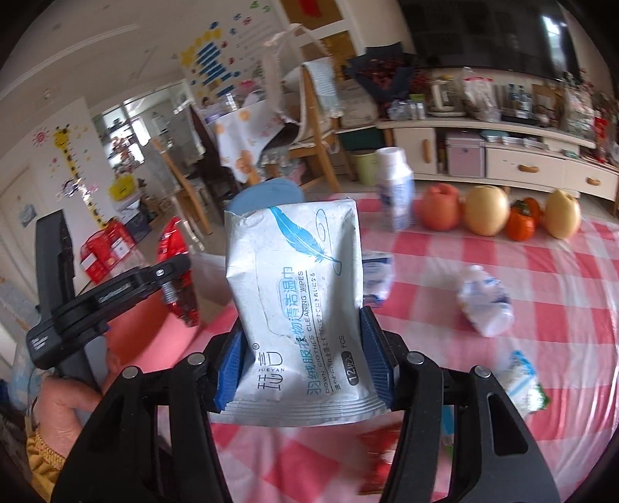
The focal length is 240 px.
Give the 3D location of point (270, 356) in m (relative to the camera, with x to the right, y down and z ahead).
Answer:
(-0.017, 0.050, 0.105)

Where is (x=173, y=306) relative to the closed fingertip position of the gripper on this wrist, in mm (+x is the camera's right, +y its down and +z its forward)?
(-123, 13, 62)

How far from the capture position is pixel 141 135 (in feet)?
10.79

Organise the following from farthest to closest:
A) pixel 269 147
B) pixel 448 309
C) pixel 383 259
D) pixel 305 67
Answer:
pixel 269 147
pixel 305 67
pixel 383 259
pixel 448 309

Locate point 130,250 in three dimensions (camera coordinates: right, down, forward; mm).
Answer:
(-2222, -19, 2415)

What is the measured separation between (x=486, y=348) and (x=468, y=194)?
235 mm

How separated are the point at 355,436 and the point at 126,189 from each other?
344.5 centimetres

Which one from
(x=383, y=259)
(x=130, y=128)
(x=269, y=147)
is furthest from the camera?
(x=130, y=128)

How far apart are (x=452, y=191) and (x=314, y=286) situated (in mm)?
326

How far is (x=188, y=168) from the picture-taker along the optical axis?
1566mm

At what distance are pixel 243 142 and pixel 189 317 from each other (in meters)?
1.29

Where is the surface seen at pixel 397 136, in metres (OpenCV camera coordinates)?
(0.541, -0.685, 1.206)

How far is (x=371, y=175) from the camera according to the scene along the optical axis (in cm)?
152.7

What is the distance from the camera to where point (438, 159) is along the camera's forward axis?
3.882ft

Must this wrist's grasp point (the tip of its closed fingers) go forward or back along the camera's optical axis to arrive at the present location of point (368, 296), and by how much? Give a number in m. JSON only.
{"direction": "forward", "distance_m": 0.140}

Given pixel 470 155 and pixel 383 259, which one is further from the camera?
pixel 470 155

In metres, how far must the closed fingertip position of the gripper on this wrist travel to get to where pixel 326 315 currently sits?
0.02

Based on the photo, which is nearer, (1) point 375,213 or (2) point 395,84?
(1) point 375,213

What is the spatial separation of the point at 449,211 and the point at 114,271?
3.12 metres

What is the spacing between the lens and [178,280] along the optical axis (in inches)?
7.67

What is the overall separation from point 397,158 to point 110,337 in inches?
23.72

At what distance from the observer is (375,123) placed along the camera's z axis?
1243mm

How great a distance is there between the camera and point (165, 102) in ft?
11.58

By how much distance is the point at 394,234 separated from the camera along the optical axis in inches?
14.97

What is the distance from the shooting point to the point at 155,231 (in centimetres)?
257.8

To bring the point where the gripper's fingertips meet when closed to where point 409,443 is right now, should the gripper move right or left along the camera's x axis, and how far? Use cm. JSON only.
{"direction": "right", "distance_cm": 2.4}

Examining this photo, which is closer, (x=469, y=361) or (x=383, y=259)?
(x=469, y=361)
